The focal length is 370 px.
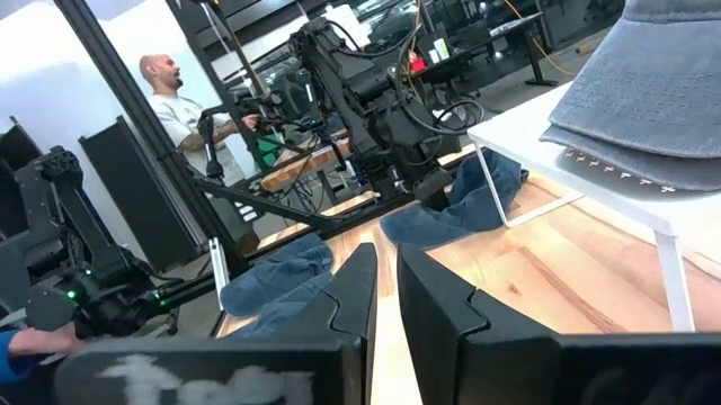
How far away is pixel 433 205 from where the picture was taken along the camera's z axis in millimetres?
585

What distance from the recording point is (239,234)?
0.825 m

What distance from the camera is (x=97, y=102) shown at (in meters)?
3.324

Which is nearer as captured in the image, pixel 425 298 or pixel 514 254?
pixel 425 298

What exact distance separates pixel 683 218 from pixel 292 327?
215mm

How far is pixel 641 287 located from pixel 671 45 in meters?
0.248

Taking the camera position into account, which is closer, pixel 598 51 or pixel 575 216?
pixel 598 51

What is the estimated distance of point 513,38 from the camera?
4116 millimetres

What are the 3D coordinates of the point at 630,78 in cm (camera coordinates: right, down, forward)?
(15.3, -7.0, 20.5)

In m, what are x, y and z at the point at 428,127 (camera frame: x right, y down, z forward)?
(0.098, -0.106, 0.521)

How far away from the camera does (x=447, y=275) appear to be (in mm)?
84

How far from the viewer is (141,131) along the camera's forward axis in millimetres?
703

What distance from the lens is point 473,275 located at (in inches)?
18.60

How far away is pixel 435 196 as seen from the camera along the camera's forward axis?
574 mm

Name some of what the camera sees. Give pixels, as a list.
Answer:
- person (180, 101)

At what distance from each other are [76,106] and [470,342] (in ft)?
13.821

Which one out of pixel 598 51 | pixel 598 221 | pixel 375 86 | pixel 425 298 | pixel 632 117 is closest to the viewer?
pixel 425 298

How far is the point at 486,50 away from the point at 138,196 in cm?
393.8
